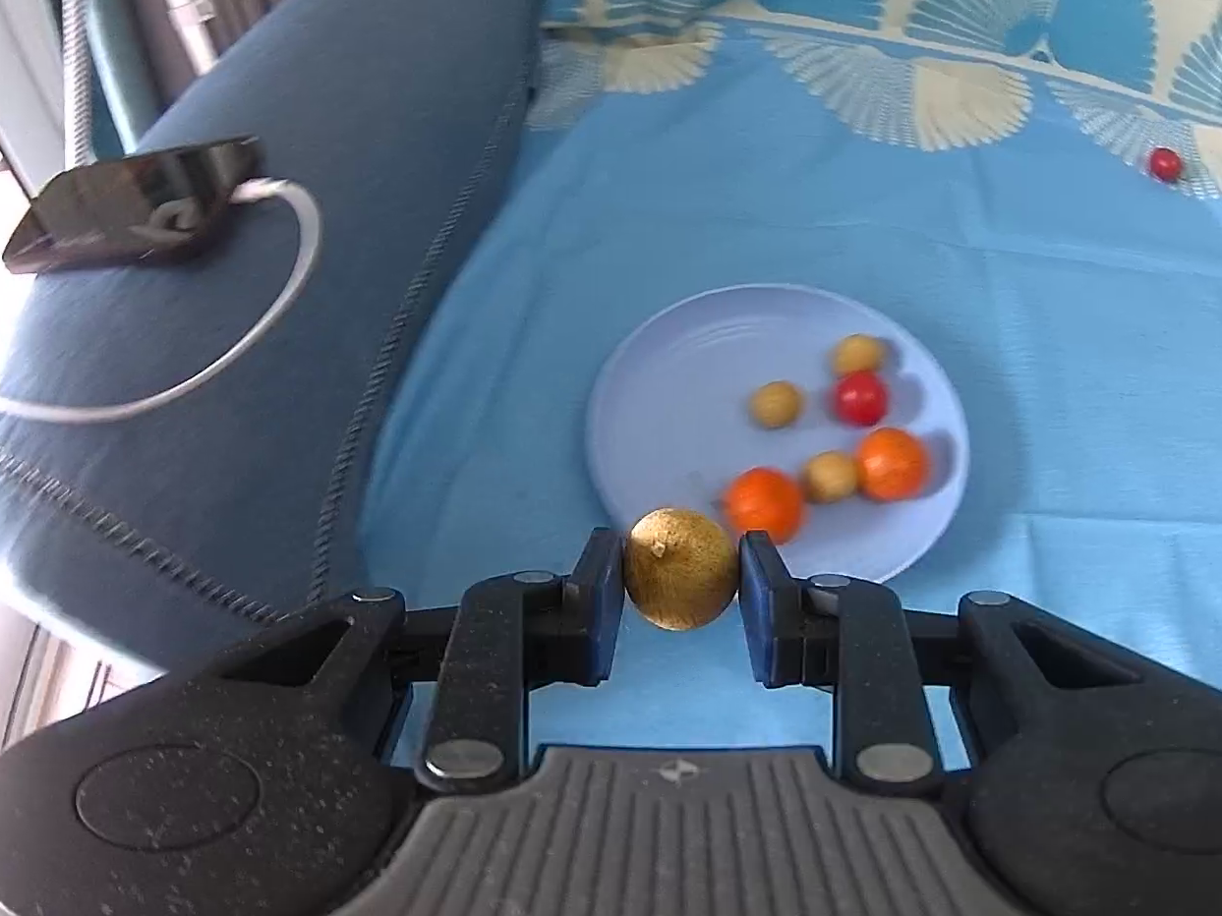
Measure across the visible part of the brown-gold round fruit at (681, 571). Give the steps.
Real size ≈ 2.3 cm
Endpoints: (681, 509), (681, 630)
Size in pixels = 630 - 509 = 121 px
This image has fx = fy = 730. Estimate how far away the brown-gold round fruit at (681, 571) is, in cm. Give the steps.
Depth = focal length · real size / size in pixels = 730 · 2.3 / 121 = 13.9 cm
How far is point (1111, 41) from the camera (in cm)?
59.9
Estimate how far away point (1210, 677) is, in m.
0.30
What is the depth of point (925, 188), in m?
0.53
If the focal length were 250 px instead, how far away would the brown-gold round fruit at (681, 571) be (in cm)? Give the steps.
Depth = focal length · real size / size in pixels = 250 · 2.3 / 121 = 4.8 cm
